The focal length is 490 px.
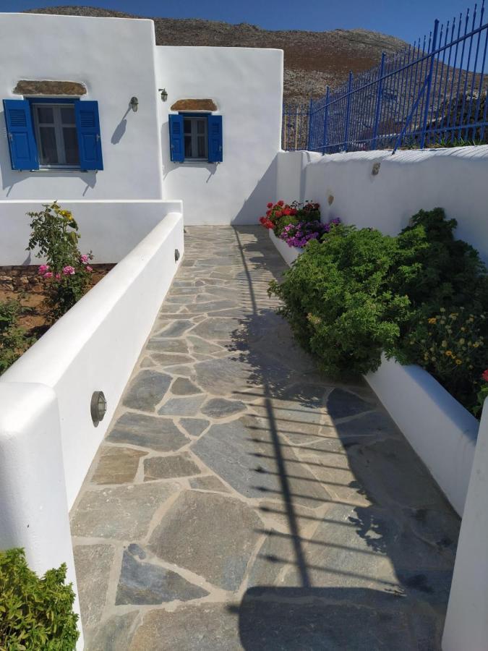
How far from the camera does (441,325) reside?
338 cm

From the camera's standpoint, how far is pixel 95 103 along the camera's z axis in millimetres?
10328

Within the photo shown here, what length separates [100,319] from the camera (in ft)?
11.2

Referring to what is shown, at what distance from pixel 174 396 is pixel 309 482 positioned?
4.98 ft

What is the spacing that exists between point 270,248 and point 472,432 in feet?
25.0

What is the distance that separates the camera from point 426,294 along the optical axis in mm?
3949

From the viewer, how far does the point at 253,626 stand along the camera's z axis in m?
2.16

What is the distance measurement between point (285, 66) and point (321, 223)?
37777mm

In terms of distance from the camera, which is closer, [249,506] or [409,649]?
[409,649]

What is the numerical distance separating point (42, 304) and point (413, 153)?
5.39 m

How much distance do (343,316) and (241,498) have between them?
1.68 metres

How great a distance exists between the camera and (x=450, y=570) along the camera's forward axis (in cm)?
245

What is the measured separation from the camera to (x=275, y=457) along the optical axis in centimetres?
335

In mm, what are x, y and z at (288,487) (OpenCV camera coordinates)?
(281, 1013, 3057)

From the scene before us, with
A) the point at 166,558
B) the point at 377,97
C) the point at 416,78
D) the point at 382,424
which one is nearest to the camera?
the point at 166,558

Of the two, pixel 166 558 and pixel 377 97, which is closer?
pixel 166 558

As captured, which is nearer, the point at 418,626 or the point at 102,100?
the point at 418,626

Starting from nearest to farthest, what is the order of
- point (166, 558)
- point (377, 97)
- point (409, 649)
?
point (409, 649) → point (166, 558) → point (377, 97)

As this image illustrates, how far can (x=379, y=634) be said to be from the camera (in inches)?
83.3

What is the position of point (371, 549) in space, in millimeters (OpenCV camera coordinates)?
(678, 1185, 2582)

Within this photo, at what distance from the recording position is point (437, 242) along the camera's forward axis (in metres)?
3.94

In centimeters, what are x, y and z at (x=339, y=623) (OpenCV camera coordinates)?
(42, 133, 217)

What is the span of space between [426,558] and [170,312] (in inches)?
172
